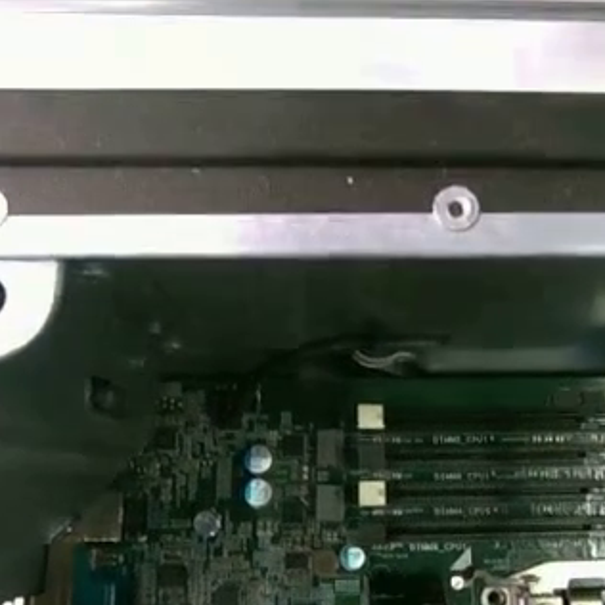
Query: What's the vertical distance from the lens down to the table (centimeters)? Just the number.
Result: 24.9
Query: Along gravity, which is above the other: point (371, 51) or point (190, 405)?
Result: point (190, 405)
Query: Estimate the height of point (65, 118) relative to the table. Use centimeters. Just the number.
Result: 17.3
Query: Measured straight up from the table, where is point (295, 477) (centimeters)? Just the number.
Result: 2.4
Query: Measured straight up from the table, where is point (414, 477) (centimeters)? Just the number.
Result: 2.6
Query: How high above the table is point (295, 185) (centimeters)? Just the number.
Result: 17.2
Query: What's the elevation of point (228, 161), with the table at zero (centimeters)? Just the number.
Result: 17.3
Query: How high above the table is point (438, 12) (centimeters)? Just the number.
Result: 0.0
